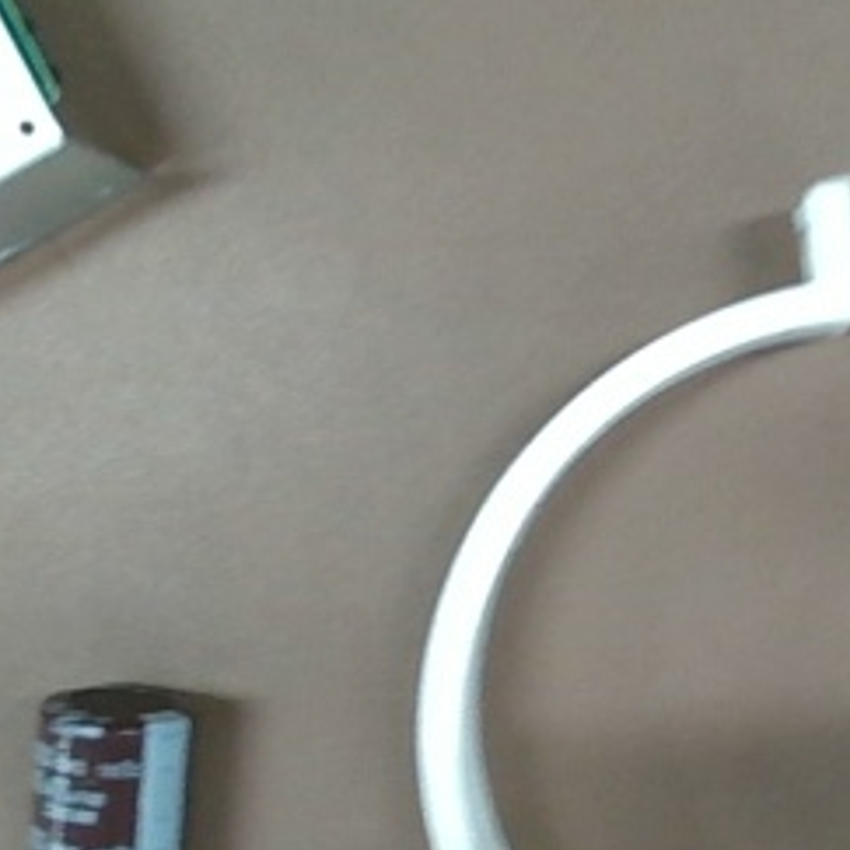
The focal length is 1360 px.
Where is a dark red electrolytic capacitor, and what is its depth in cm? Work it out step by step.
Pixel: (117, 820)
Opposite edges: (34, 817), (188, 827)
Size in pixels = sqrt((188 - 34)^2 + (827 - 817)^2) = 154 px
Physical size: about 2.8 cm
Depth = focal length * physical size / size in pixels = 1360 * 2.8 / 154 = 24.7 cm
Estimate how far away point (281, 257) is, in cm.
26.9
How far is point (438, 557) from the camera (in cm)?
27.1
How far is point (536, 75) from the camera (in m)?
0.263
